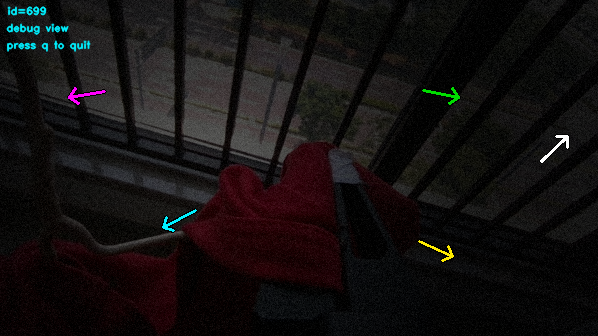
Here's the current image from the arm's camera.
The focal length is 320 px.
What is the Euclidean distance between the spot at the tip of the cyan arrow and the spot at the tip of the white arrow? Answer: 1095 millimetres
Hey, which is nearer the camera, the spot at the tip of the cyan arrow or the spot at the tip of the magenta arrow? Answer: the spot at the tip of the magenta arrow
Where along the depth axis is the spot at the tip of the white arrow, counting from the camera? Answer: 719 millimetres
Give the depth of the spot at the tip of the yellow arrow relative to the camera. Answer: 921 millimetres
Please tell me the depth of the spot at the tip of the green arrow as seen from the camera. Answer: 697 millimetres
